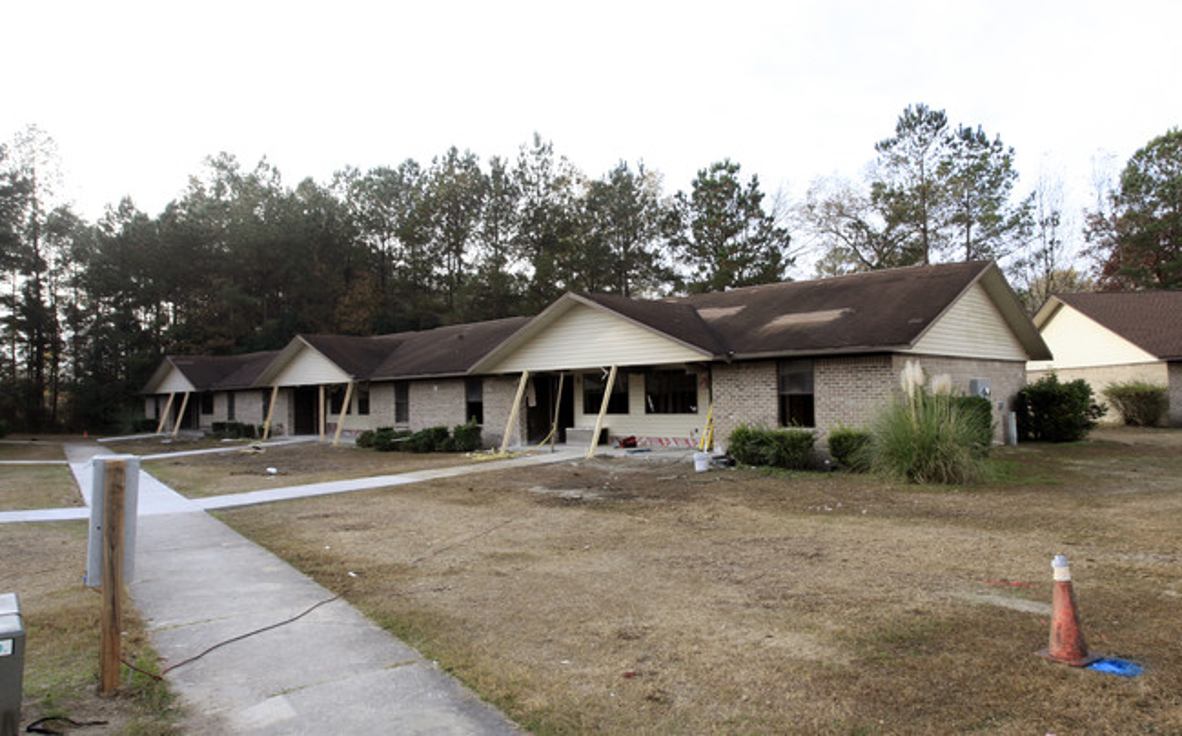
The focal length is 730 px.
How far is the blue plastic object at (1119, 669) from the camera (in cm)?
423.8
